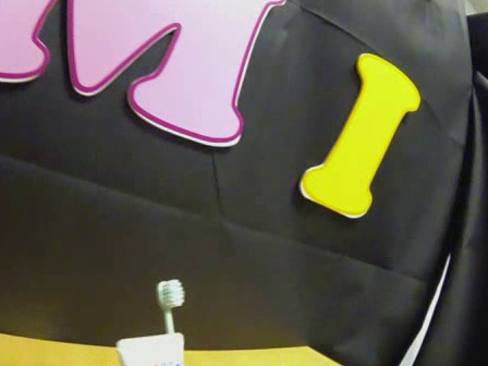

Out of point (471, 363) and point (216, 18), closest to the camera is point (216, 18).
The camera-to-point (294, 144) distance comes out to 0.496 m.
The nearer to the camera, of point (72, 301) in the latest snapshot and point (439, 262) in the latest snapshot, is point (72, 301) in the latest snapshot.
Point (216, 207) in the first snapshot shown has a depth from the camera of 0.449 m.
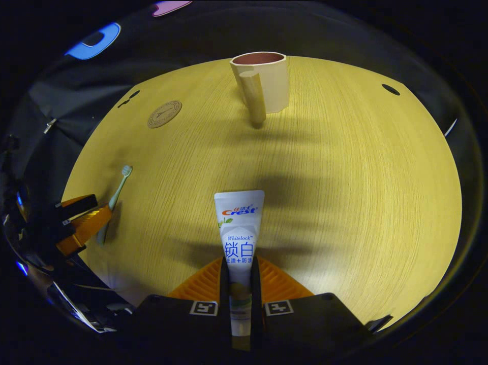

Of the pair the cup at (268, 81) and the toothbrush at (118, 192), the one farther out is the toothbrush.
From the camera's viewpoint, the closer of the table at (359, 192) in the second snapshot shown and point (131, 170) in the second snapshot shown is the table at (359, 192) in the second snapshot shown.
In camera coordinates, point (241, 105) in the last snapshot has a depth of 0.260 m.
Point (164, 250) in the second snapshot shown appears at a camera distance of 0.183 m.
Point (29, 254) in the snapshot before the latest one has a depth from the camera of 0.334 m.
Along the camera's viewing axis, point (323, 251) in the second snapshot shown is 0.145 m out.
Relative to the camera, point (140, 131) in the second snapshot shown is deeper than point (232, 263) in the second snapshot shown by 0.193 m.
